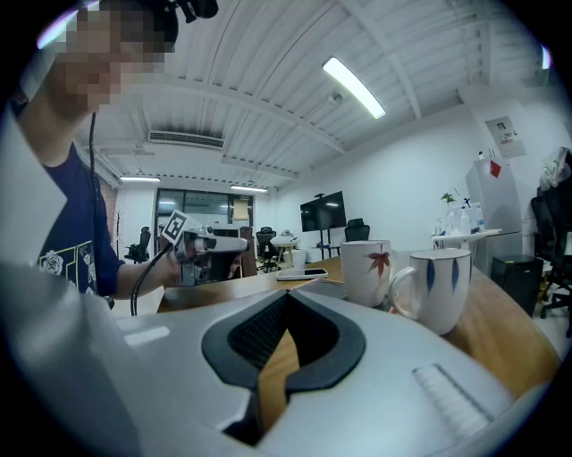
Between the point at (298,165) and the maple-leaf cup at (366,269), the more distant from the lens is the point at (298,165).
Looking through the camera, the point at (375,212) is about 2.29 m away.
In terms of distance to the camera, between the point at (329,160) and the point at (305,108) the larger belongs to the point at (329,160).
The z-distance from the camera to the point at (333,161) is 3.08 m.
